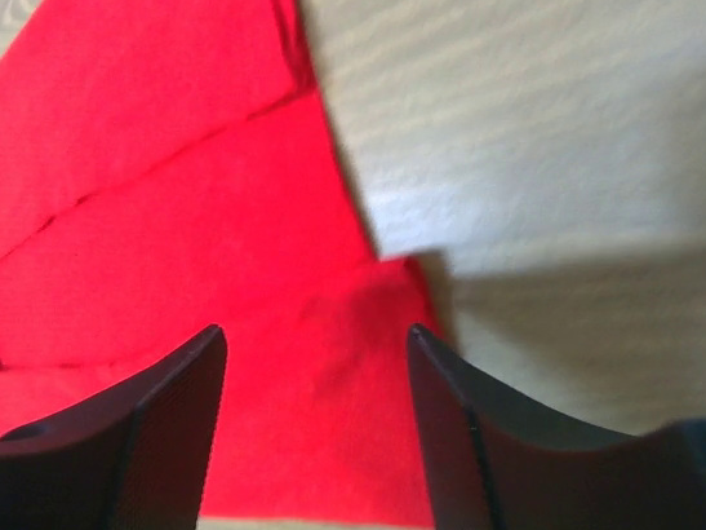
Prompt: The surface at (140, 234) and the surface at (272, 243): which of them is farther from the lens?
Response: the surface at (140, 234)

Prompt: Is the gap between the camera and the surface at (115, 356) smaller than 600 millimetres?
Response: yes

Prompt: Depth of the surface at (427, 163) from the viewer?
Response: approx. 161 millimetres

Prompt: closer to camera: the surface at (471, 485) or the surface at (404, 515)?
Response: the surface at (471, 485)

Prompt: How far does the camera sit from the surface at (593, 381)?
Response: approx. 143 millimetres

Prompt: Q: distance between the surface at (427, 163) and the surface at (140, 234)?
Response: approx. 160 millimetres

